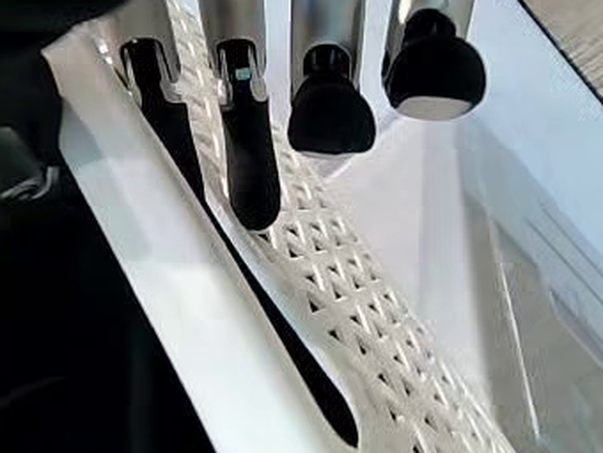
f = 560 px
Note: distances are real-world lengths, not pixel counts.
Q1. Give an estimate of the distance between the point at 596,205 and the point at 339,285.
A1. Looks like 57.8 cm.

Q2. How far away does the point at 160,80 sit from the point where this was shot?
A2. The point at 160,80 sits about 12.7 cm away.

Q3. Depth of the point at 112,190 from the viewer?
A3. Around 8.3 cm.

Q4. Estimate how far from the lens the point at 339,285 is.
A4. Around 19.2 cm.

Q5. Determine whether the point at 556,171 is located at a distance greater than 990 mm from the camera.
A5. Nope

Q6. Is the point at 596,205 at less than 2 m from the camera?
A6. Yep

